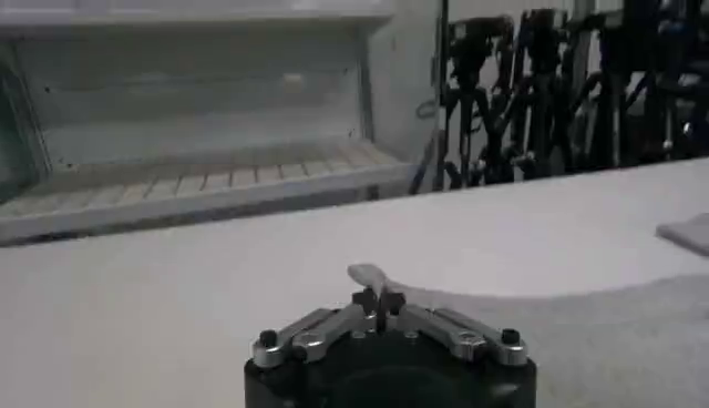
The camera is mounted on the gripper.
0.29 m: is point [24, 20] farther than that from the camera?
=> Yep
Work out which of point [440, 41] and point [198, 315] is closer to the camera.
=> point [198, 315]
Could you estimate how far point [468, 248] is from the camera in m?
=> 0.362
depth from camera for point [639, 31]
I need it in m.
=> 1.091
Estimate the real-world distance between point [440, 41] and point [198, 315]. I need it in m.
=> 0.656
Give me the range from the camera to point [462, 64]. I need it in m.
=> 1.002
